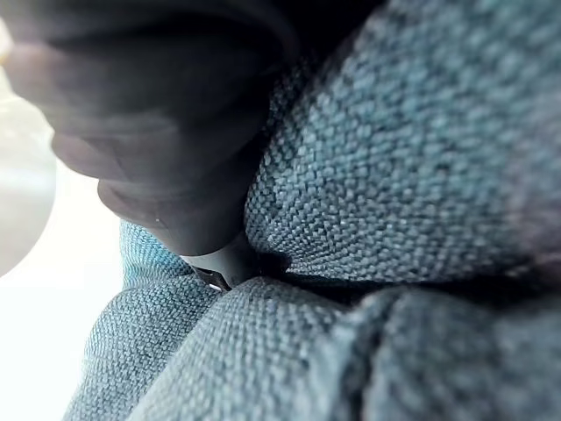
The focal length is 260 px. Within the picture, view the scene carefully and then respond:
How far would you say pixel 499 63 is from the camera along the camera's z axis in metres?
0.045

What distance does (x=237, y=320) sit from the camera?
63 mm

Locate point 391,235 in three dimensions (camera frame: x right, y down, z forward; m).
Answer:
(0.027, 0.003, 0.060)

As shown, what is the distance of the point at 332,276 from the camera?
6.5 centimetres

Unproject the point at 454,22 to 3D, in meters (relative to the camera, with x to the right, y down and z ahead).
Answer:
(0.030, -0.033, 0.044)

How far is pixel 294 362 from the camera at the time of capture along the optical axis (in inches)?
2.41

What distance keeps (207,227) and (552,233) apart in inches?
2.85

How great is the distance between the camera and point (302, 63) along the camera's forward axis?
5.7cm

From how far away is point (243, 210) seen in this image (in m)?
0.067

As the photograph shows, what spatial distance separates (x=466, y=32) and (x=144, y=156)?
0.063 meters

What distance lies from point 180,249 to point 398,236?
2.10 inches

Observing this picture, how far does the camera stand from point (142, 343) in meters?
0.077

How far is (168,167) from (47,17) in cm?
3.0

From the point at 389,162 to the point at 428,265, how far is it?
26 millimetres

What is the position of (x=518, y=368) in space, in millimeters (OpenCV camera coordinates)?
(45, 27, 48)

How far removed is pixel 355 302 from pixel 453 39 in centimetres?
5.5

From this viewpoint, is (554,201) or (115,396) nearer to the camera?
(554,201)

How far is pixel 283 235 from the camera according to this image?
0.212 ft

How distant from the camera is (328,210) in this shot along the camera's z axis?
6.2 cm

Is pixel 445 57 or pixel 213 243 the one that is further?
pixel 213 243
